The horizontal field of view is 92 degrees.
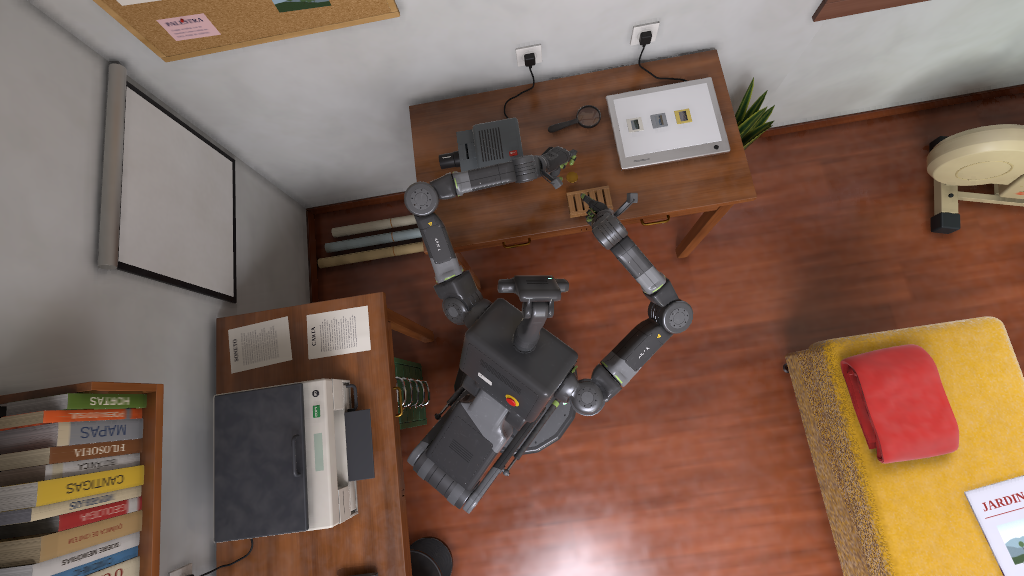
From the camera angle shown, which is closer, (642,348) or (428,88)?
(642,348)

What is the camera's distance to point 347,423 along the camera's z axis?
1491 mm

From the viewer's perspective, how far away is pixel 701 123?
1633 millimetres

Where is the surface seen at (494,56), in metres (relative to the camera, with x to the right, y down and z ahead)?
(-0.057, -0.759, 1.616)

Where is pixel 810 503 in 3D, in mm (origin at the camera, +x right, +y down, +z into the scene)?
(1244, 898, 2054)

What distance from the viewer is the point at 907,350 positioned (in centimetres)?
161.3

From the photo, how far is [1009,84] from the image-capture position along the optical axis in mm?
2277

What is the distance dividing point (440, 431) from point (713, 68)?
1562 mm

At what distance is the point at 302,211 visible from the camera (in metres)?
2.464

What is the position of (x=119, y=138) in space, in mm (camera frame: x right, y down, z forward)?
(-1080, -412, 1357)

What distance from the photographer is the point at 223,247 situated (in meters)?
1.778

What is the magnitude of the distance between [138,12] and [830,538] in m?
2.943

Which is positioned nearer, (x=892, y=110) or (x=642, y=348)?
(x=642, y=348)

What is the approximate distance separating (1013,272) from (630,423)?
181.5 centimetres

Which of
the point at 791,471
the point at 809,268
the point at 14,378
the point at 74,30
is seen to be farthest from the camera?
the point at 809,268

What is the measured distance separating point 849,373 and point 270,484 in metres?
1.820

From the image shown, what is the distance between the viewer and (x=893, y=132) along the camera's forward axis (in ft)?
7.758

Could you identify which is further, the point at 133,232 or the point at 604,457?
the point at 604,457

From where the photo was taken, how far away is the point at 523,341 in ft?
4.207

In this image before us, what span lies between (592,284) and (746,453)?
0.986 m

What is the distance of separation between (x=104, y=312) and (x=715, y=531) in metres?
2.274

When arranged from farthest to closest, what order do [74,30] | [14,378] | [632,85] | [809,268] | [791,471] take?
[809,268], [791,471], [632,85], [74,30], [14,378]

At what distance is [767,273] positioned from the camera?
2276 mm
